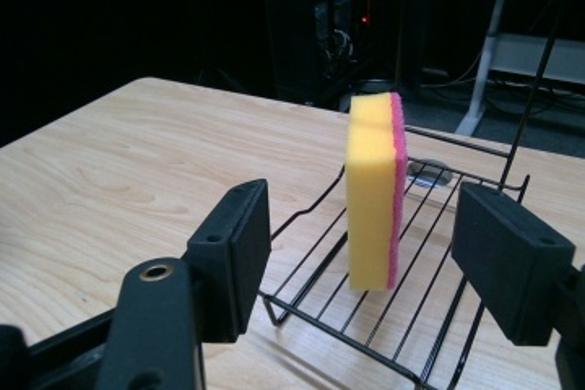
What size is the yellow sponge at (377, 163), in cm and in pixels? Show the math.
Real size ≈ 12.1 cm
Opposite edges: (377, 95), (377, 288)
Size in pixels = 288 - 95 = 193 px
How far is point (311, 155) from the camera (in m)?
0.417
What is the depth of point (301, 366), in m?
0.237
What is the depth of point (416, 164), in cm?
39.0
